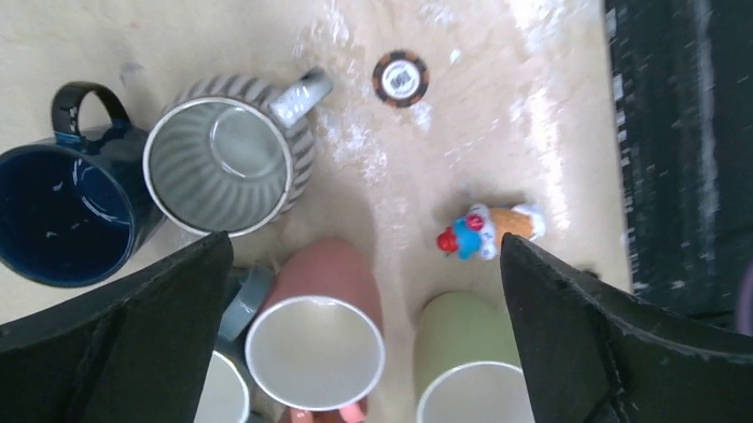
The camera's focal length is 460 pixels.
**Question:** Going sideways from the left border of the picture to the poker chip seen at (401, 78), would the path cross the ribbed light grey mug seen at (229, 145)'s horizontal position?
**Answer:** Yes

**Question:** If a cursor moved straight across the picture from right to left, would it pass the ribbed light grey mug seen at (229, 145) before the poker chip seen at (401, 78)?
**Answer:** No

**Question:** Would shifting the gripper slightly rightward, as seen by the camera, bring it nearer to the ice-cream toy seen at (476, 229)?
**Answer:** Yes

**Question:** If a cloth is pulled across the picture starting from the left edge, which gets covered first: the ice-cream toy seen at (476, 229) or the pink mug seen at (315, 355)?
**Answer:** The pink mug

